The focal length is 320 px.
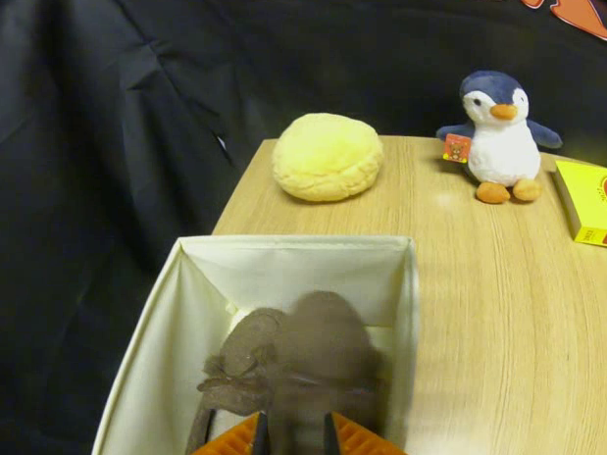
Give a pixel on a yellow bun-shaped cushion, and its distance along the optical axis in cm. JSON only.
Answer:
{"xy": [328, 156], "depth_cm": 44.3}

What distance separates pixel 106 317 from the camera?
0.664 meters

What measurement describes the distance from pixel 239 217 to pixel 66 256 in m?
0.424

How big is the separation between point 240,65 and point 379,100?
1.227 feet

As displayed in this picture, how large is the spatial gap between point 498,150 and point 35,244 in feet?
2.753

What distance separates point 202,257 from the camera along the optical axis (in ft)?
0.927

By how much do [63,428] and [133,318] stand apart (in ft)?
1.340

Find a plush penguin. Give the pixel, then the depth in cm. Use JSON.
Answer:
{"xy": [500, 138], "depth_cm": 39.4}

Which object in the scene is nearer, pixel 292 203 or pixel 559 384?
pixel 559 384

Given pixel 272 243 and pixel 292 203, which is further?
pixel 292 203

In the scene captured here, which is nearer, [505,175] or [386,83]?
[505,175]

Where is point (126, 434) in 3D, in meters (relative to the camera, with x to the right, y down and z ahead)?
(-0.137, 0.172, 0.166)

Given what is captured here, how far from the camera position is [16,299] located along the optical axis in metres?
0.420

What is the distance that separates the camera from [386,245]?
220 mm

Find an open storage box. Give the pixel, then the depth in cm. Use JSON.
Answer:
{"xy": [166, 346], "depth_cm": 24.1}

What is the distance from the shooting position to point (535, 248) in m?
0.368

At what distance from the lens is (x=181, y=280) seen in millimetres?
273

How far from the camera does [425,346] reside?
32.1cm

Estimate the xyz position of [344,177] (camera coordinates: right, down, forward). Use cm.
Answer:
(5.9, -8.3, 45.8)

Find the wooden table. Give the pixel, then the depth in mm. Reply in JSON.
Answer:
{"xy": [538, 364], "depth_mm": 263}

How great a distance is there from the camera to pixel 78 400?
19.14 inches
